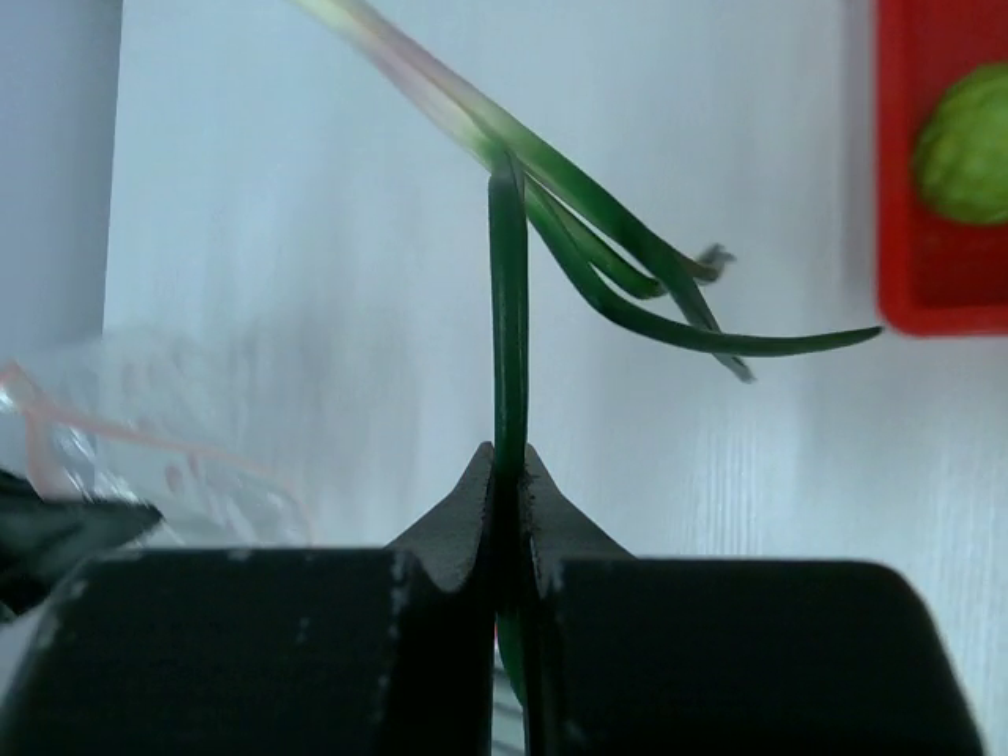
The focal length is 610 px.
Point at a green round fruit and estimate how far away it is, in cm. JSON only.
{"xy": [961, 156], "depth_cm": 29.9}
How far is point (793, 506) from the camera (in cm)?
38.9
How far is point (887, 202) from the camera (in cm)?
31.1
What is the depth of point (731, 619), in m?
0.031
